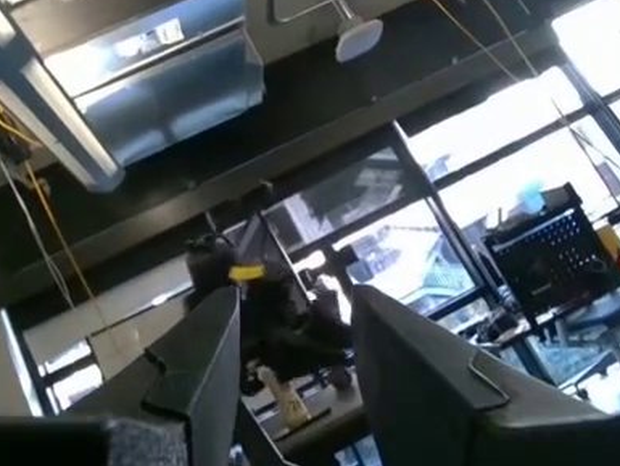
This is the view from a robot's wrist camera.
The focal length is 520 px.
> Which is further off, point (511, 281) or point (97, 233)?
point (97, 233)
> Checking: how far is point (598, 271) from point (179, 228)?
8.0 feet
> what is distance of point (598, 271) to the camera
7.9 feet
